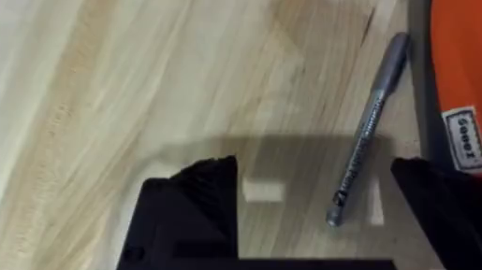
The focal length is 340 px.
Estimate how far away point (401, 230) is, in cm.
22.8
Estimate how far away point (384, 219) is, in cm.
23.0
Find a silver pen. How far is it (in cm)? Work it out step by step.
Location: (367, 136)
Edges: (329, 225), (405, 32)
Apparent span = sqrt((405 - 329)^2 + (225 - 32)^2) = 207 px
Physical span ≈ 14.5 cm
Distance from the camera = focal length * physical span / apparent span = 340 * 14.5 / 207 = 23.8 cm
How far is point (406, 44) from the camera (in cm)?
24.0
